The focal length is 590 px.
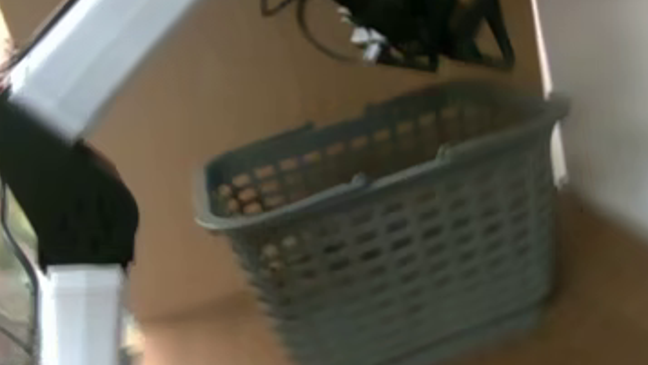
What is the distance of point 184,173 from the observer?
914mm

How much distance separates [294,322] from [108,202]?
1.026 ft

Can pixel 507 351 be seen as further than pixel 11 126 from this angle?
Yes

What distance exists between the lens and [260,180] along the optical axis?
84.2 centimetres

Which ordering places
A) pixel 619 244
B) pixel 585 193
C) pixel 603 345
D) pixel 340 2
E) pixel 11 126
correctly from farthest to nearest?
pixel 585 193 → pixel 619 244 → pixel 603 345 → pixel 340 2 → pixel 11 126

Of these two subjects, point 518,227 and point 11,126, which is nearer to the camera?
point 11,126

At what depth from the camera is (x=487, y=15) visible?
0.467m

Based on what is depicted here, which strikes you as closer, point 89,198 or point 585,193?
point 89,198

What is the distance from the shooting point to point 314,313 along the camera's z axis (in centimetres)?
65.9

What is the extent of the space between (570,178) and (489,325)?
44.2cm

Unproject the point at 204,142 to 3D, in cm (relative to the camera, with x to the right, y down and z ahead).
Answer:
(-18.1, -6.0, 90.4)

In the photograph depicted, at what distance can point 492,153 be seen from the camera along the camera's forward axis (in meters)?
0.626

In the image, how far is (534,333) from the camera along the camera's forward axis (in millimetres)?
728

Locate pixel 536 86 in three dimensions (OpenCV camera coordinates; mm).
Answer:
(366, -165, 1000)

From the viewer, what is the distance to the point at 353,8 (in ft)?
1.498

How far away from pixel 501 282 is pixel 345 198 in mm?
257

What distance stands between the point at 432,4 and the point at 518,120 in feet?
1.138

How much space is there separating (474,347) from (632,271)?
255 millimetres

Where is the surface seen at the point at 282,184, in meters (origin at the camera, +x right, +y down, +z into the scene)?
(-0.059, 0.003, 0.852)

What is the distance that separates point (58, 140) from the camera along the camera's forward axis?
38.5 cm

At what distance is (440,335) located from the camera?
72.5 cm

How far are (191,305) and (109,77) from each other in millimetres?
672

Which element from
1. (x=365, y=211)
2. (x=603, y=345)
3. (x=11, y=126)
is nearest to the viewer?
(x=11, y=126)
